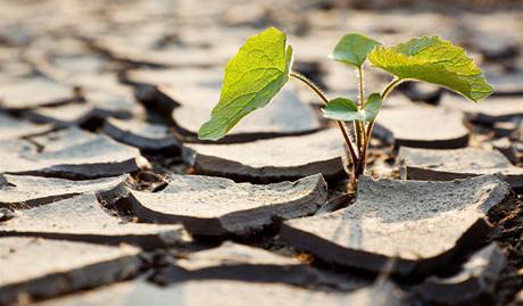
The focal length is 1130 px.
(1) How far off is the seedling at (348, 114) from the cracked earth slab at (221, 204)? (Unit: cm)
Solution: 5
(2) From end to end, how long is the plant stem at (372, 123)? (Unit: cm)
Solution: 4
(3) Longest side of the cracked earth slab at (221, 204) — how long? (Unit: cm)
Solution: 7
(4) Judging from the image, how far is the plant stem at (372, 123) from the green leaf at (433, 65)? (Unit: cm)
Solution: 3
